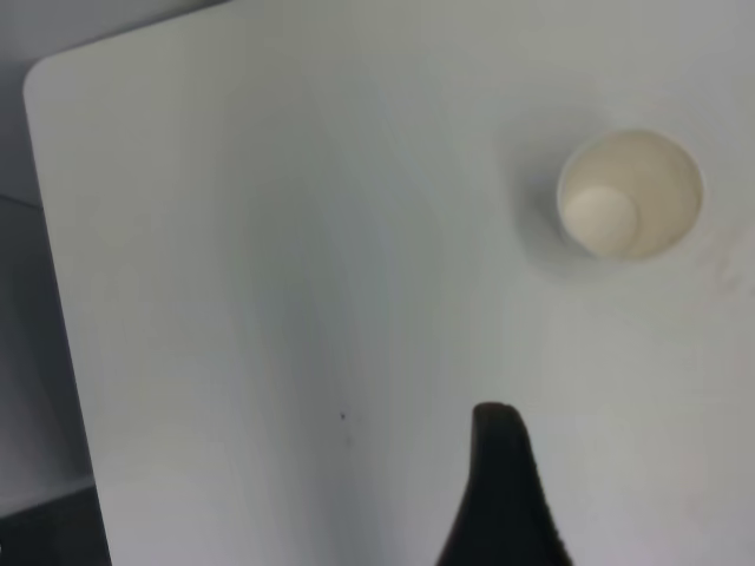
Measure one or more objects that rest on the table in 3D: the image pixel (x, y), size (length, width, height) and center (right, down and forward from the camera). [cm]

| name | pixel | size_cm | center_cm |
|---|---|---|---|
| white cup | [630, 195] | [9.7, 8.9, 4.7] | [19.2, -6.7, 56.2] |

